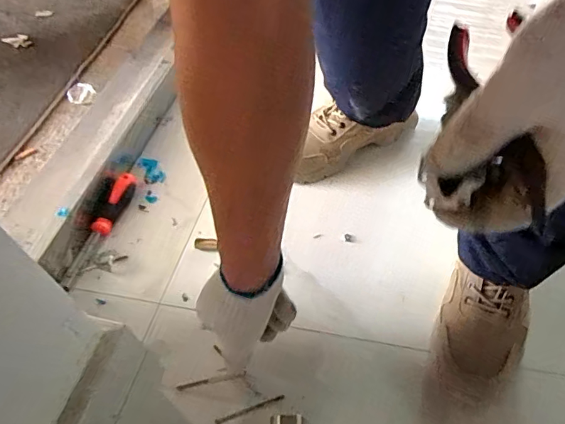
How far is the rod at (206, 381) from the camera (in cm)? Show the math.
Edge pixels: (175, 388), (245, 373)
True span ≈ 8.4 cm
Span in the image = √((245 - 175)² + (388 - 373)²) = 72 px
Focal length ≈ 440 px
Distance = focal length · true span / span in the image = 440 · 8.4 / 72 = 51.3 cm
